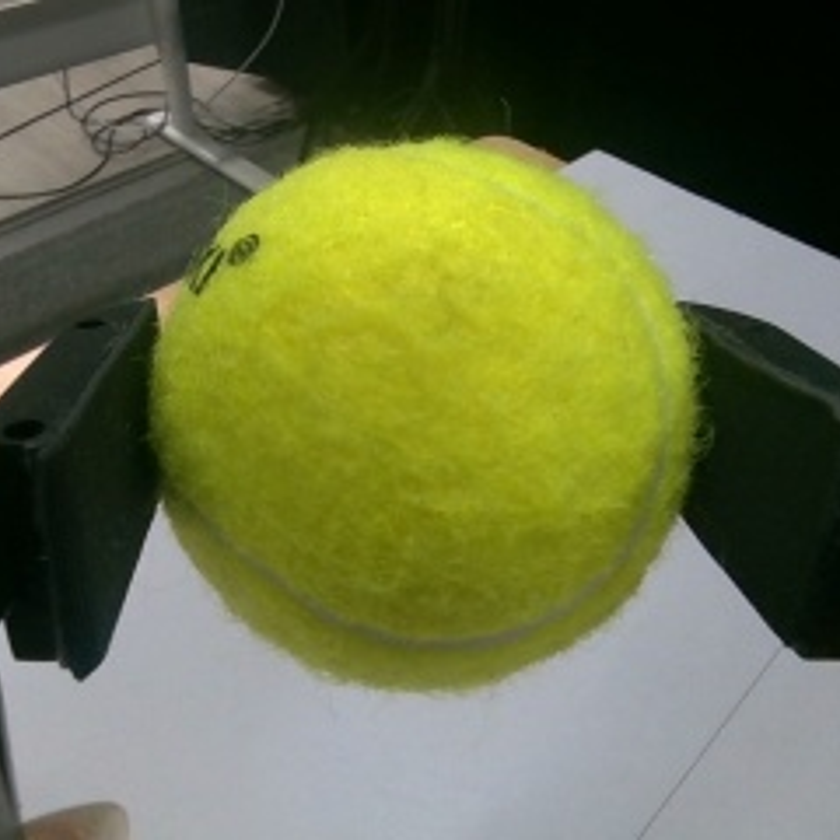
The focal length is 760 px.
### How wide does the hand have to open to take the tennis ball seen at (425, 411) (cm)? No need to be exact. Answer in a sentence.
Edge to edge, the tennis ball seen at (425, 411) spans 7 cm.

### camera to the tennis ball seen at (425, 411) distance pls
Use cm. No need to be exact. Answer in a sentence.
Relative to the camera, the tennis ball seen at (425, 411) sits at a depth of 8 cm.

